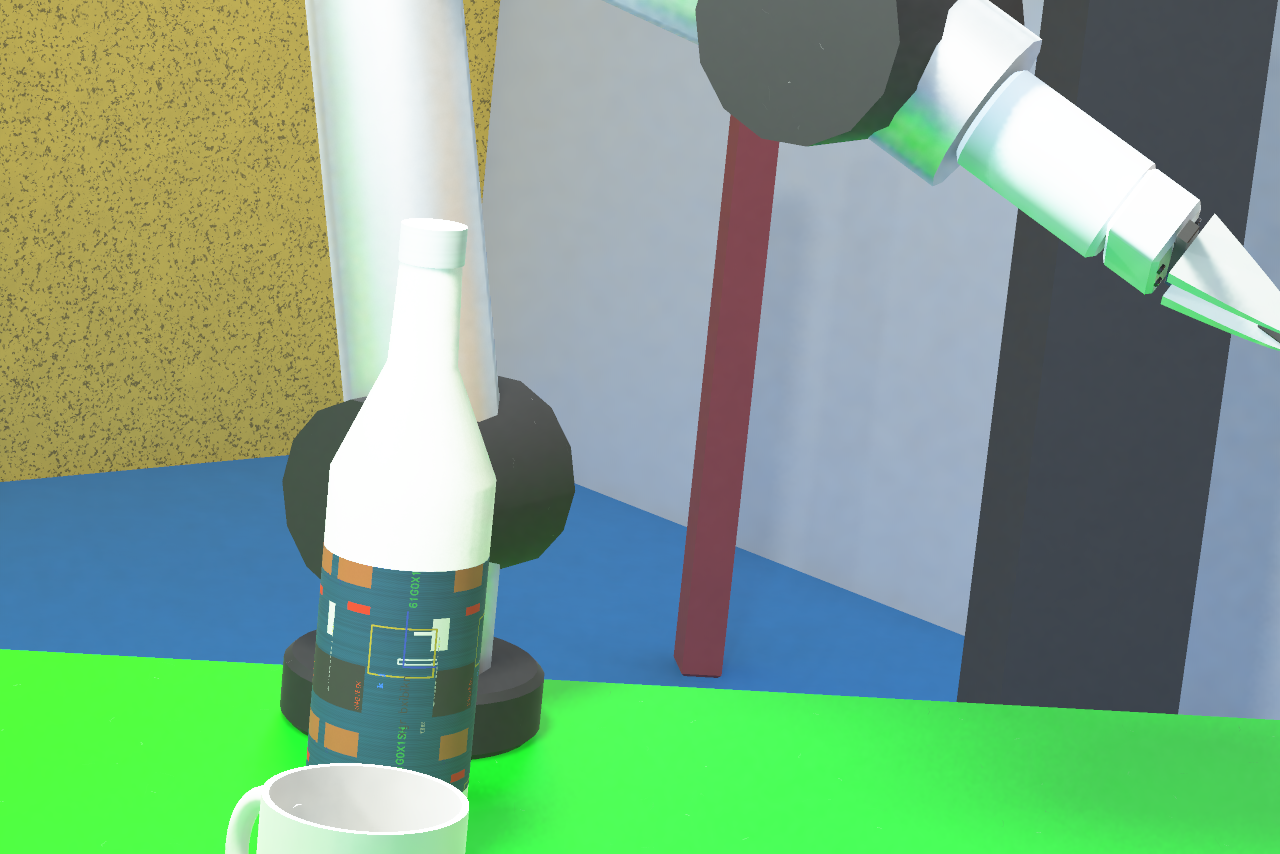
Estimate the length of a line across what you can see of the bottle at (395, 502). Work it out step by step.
True size ≈ 7.4 cm
Endpoints: (328, 497), (492, 511)
Size in the image = √((492 − 328)² + (511 − 497)²) = 165 px
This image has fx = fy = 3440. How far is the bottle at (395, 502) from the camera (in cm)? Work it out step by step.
Depth = focal length × true size ÷ size in the image = 3440 × 7.4 ÷ 165 = 154.3 cm
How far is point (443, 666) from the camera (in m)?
1.56
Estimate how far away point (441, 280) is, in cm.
153.3
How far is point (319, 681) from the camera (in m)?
1.57
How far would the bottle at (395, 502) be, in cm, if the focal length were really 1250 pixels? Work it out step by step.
Depth = focal length × true size ÷ size in the image = 1250 × 7.4 ÷ 165 = 56.1 cm
